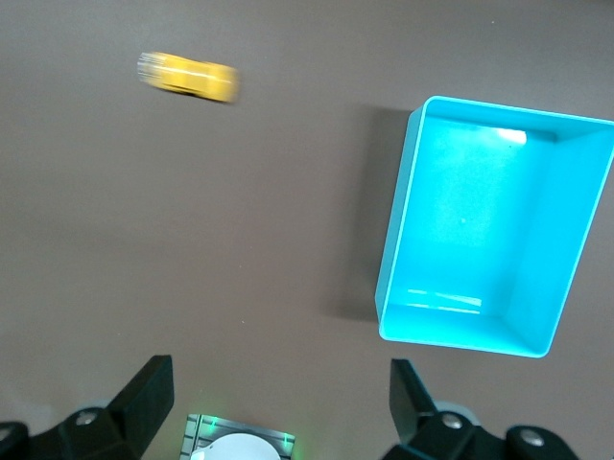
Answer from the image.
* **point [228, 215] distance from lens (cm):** 57
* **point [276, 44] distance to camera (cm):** 51
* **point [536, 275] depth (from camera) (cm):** 53
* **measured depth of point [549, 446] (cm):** 9
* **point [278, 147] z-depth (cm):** 54
